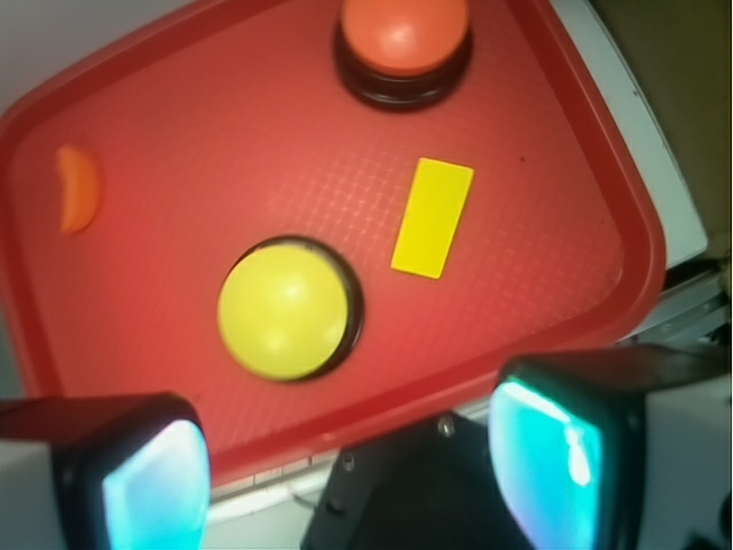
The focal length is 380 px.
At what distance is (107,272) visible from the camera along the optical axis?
10.79 inches

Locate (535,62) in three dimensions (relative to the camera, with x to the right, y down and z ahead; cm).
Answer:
(12.6, -14.7, 24.3)

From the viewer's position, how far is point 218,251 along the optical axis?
0.868ft

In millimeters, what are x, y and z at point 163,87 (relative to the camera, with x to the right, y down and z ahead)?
(-140, -145, 275)

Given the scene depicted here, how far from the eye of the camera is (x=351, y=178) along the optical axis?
0.254m

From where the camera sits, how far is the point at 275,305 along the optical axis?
0.218 meters

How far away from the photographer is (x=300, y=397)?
253 millimetres

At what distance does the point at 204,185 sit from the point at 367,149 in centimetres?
11.8

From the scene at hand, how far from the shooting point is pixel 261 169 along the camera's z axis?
26.3cm

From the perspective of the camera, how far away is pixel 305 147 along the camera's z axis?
259 mm

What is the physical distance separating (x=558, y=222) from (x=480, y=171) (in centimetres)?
6.0

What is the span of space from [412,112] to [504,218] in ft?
0.304

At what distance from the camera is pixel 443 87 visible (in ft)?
0.786

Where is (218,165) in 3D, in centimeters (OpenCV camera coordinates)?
(-9.3, -8.2, 26.7)

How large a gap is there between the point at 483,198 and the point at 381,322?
0.104 m

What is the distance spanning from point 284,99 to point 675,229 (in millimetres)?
278

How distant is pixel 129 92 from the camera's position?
278 millimetres

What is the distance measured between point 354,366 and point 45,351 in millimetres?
241
